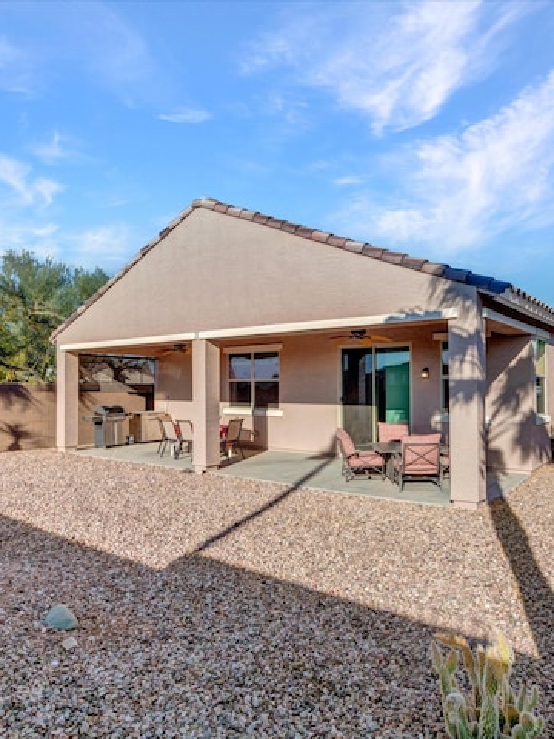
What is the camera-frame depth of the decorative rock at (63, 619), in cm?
387.7
